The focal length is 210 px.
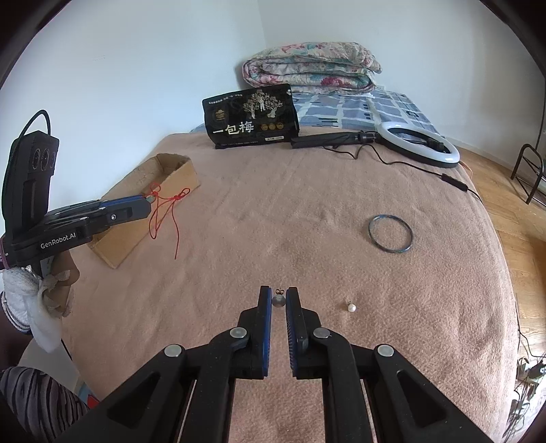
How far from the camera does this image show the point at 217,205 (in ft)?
1.169

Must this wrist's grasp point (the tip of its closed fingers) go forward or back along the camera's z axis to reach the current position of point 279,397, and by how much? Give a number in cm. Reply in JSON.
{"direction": "forward", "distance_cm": 2.9}

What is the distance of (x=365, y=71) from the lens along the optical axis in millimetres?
729

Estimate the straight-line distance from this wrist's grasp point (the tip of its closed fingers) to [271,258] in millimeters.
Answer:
138

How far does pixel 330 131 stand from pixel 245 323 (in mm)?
546

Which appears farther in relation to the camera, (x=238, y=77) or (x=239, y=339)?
(x=238, y=77)

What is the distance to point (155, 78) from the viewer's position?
1.691 ft

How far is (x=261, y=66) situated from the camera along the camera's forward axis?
0.888 m

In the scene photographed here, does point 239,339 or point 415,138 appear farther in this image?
point 415,138

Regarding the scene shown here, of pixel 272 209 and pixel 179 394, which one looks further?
pixel 272 209

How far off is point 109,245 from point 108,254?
0.73 inches

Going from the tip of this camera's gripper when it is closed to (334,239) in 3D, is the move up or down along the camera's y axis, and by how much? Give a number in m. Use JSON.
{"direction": "up", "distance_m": 0.033}

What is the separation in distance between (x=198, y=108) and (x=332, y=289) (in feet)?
3.097

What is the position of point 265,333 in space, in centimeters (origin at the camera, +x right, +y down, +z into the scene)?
(-0.4, 3.8, 7.6)

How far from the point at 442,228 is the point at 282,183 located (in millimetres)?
287

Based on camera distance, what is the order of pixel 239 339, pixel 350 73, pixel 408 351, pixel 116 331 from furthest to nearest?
pixel 350 73, pixel 116 331, pixel 408 351, pixel 239 339

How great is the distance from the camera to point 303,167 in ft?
1.312

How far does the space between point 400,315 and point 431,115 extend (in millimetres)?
1683

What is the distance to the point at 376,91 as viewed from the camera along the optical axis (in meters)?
1.023

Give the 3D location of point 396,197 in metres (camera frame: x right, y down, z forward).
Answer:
(0.209, -0.068, 0.312)

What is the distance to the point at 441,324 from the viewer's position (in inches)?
6.64

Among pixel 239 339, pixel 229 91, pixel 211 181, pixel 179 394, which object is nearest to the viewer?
pixel 179 394

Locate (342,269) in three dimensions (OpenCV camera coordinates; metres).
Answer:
(0.081, 0.039, 0.241)

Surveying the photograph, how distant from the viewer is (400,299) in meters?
0.203

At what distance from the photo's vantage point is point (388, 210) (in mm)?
293

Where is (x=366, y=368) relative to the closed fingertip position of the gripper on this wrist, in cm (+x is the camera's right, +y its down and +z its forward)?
(3.2, 1.0, -7.1)

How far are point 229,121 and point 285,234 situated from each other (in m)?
0.368
